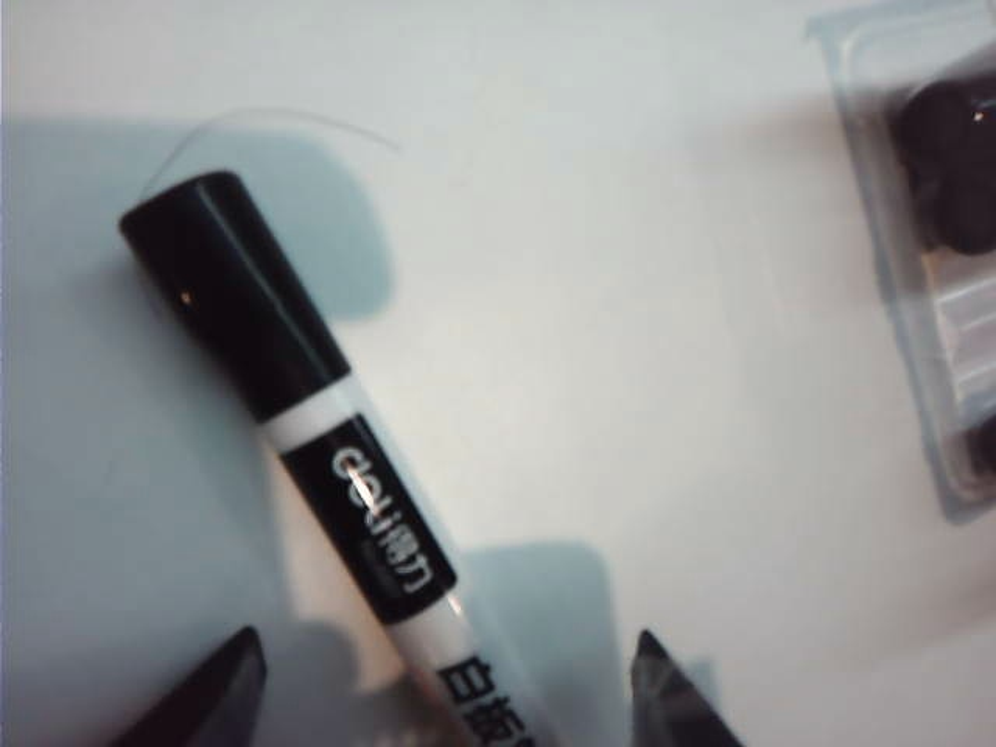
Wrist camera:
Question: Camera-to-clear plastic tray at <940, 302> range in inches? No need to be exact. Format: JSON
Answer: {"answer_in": 6}

